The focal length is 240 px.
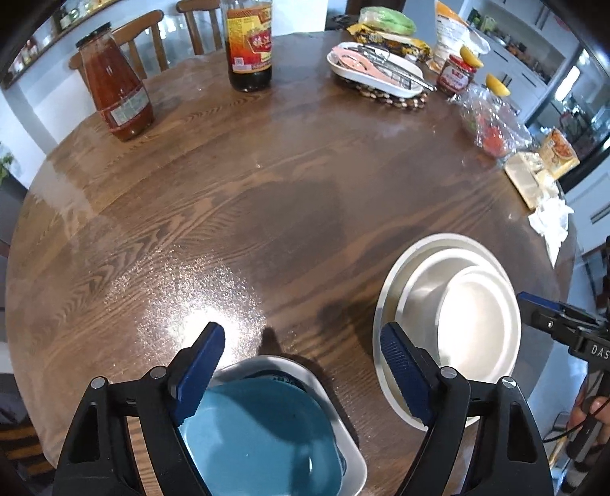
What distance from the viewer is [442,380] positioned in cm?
6.4

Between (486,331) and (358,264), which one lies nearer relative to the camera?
(486,331)

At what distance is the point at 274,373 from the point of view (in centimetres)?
14.5

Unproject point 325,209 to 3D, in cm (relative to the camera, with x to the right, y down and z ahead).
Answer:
(2.0, -4.7, 21.1)

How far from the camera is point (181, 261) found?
186 mm

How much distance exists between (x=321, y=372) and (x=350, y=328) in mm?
42

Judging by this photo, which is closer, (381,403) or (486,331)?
(486,331)

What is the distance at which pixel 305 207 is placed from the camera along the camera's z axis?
211 mm

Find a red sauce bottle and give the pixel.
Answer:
(116, 88)

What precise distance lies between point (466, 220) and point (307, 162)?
0.633 feet

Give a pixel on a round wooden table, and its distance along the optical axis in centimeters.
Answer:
[267, 183], 21.6 centimeters

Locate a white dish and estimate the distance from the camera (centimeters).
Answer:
(343, 431), 13.1 centimeters

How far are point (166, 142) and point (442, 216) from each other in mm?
340

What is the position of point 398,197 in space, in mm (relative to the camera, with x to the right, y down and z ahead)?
(99, -66, 223)

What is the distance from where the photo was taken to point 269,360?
0.143 metres

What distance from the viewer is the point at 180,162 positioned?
0.727 feet

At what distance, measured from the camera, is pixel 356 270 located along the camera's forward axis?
195 mm

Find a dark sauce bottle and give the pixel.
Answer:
(250, 42)

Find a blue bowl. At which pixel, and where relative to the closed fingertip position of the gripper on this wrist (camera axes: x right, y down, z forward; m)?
[259,435], offset (-0.029, 0.083, -0.005)

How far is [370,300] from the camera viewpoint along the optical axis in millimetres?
187

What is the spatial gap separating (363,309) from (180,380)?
0.490ft

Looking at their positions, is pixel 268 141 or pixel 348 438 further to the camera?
pixel 268 141
